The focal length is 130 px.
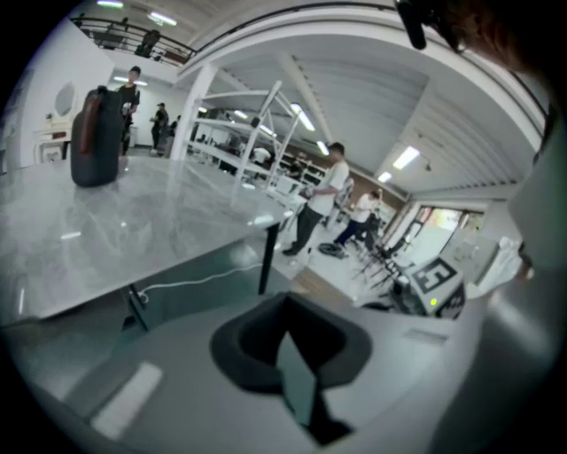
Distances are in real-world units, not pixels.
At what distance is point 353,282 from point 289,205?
6.075 ft

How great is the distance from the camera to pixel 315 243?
3032mm

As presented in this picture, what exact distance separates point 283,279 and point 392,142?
3.63 meters

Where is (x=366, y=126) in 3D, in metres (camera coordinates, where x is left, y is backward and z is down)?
(-1.846, -2.294, -2.270)

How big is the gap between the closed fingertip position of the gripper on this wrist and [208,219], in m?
0.25

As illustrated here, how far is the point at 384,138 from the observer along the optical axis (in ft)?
7.56

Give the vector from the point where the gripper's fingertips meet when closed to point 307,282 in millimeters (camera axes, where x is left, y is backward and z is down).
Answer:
(-290, -1487, 646)

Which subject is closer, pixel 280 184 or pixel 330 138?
pixel 280 184

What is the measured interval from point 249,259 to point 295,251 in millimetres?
1054

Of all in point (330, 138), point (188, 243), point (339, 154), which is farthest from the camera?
point (330, 138)

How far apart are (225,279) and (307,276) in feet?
3.73

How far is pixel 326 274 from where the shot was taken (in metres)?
2.16

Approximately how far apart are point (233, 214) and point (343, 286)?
2.30 m

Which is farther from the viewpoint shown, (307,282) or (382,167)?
(382,167)

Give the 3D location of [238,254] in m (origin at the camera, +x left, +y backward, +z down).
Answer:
(0.427, -1.200, 0.262)

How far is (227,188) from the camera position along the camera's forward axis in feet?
1.61

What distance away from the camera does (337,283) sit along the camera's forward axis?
2060 millimetres

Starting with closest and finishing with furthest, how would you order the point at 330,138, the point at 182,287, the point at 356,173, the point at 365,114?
1. the point at 182,287
2. the point at 365,114
3. the point at 330,138
4. the point at 356,173

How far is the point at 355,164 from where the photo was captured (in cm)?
508.6

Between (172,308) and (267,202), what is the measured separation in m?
0.81

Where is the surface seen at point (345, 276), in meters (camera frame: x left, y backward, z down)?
(-1.181, -2.337, 0.942)

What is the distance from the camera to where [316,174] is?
17.539 feet

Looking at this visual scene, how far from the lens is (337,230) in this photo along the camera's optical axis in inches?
186.08

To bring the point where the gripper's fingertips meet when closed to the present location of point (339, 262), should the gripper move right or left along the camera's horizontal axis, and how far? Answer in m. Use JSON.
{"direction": "right", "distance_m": 1.178}

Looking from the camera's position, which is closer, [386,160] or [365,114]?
[365,114]

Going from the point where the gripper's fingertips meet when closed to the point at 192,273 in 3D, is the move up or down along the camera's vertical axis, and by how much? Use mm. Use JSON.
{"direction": "down", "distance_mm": 282}

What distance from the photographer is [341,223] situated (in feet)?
19.00
